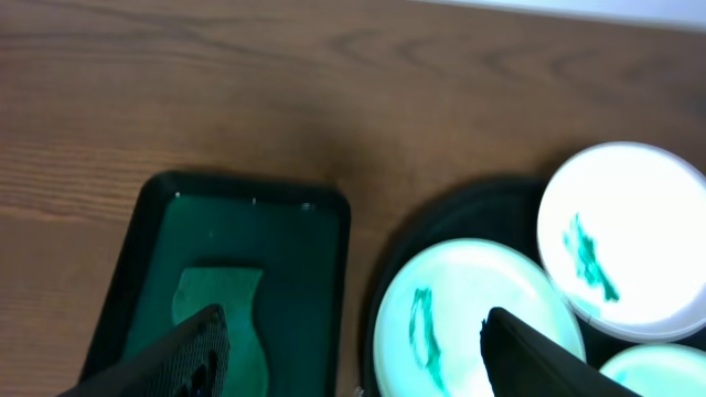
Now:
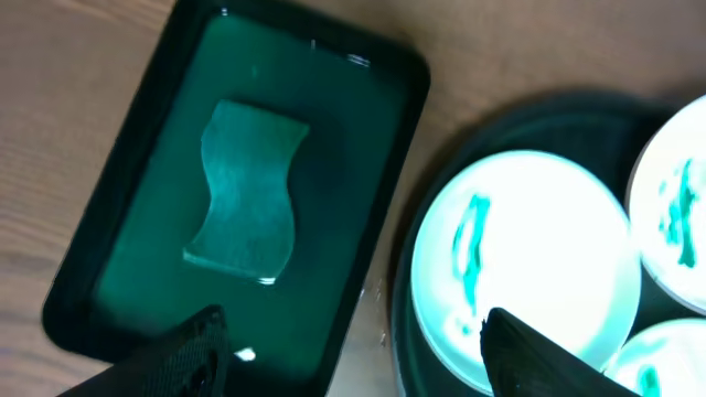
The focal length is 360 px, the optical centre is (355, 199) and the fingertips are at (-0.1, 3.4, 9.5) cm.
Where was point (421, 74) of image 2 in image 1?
[344, 205]
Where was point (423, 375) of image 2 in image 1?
out of view
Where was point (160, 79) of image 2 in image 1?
[132, 262]
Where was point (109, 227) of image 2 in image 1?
out of view
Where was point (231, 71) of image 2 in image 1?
[190, 239]
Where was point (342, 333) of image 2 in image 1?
out of view
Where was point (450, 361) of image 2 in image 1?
out of view
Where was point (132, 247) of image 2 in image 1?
out of view
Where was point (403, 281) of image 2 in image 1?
[372, 386]
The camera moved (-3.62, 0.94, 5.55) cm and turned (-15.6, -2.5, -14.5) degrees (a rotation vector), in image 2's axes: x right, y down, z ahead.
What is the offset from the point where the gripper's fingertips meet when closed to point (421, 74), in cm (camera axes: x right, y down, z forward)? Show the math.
Match in image 1: (344, 205)
Lens distortion: small
Corrected for the turn = (344, 205) rotated by (15.6, 2.5, 14.5) degrees = (371, 105)
Parallax in x = 371 - 421 = -50 px
Pixels from centre = 371 - 355 = 16 px
Depth = (focal length * move right - pixels from centre * move ahead) / parallax = (360 * (-3.62) - 16 * 5.55) / (-50) = (-1303.2 - 88.8) / (-50) = -1392 / (-50) = 27.8 cm
Right of the camera = (x - centre x) * depth / focal length = (421 - 355) * 27.8 / 360 = 5.1 cm
Down from the camera = (y - centre y) * depth / focal length = (74 - 199) * 27.8 / 360 = -9.7 cm
From the fingertips = (right, down, depth) - fingertips = (5.1, -9.7, 27.8) - (-0.1, 3.4, 9.5) = (5.2, -13.1, 18.3) cm
Between the fingers? no
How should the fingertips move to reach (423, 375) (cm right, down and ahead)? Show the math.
Match in image 1: out of view, so can't triangulate
Depth by eye ≈ 27.0 cm
Right of the camera ≈ 5.1 cm
Down from the camera ≈ 13.4 cm
From the fingertips = (right, down, depth) - fingertips = (5.1, 13.4, 27.0) - (-0.1, 3.4, 9.5) = (5.2, 10.0, 17.5) cm
Between the fingers? no
